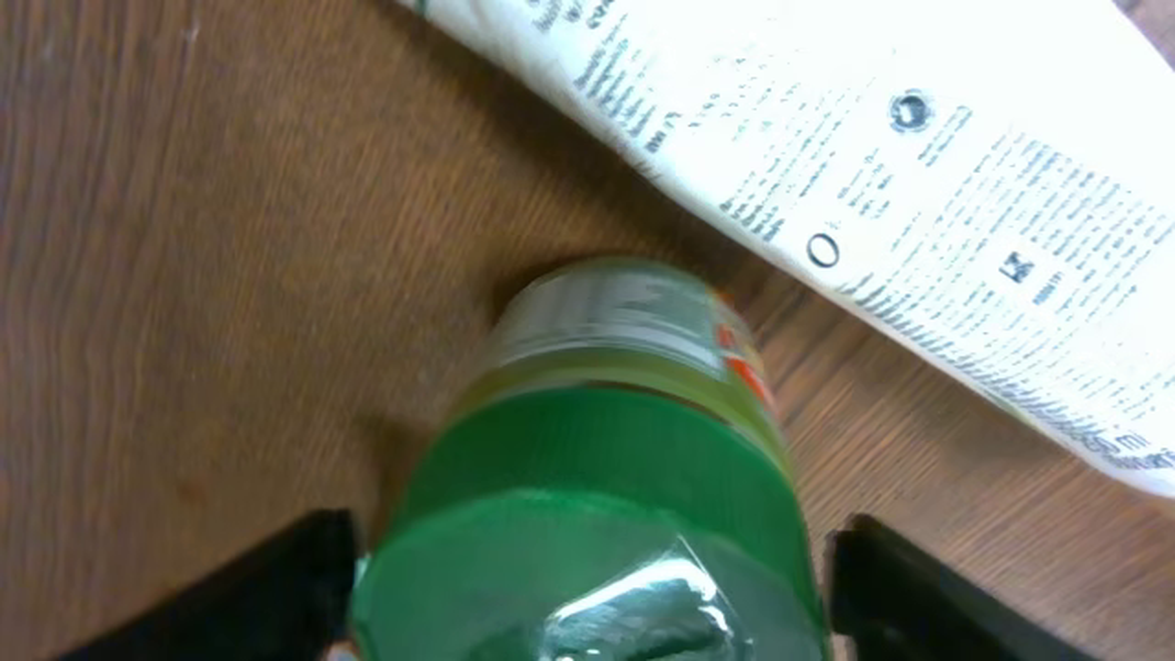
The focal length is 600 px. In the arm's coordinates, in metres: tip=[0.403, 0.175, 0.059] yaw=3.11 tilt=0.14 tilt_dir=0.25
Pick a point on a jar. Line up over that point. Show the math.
Jar: at (606, 496)
Spot straight below the gripper: (618, 350)
Error right in the picture ≈ 0.005 m (as if seen from straight overhead; perspective puts the point's pixel left of the landing spot)
Error up in the picture ≈ 0.028 m (as if seen from straight overhead; perspective puts the point's pixel below the landing spot)
Picture right, in the arm's axes = (cos(yaw), sin(yaw)) = (cos(3.11), sin(3.11)) = (-1.000, 0.032)
Picture up, in the arm's axes = (-sin(yaw), cos(yaw)) = (-0.032, -1.000)
Move = error right · picture right + error up · picture up = 0.005 · (-1.000, 0.032) + 0.028 · (-0.032, -1.000) = (-0.006, -0.028) m
New position = tip + move = (0.403, 0.175) + (-0.006, -0.028) = (0.397, 0.147) m
Distance to move = √((-0.006)² + (-0.028)²) = 0.029 m
Already lined up (within 0.02 m)? 0.029 ≥ 0.02, so no
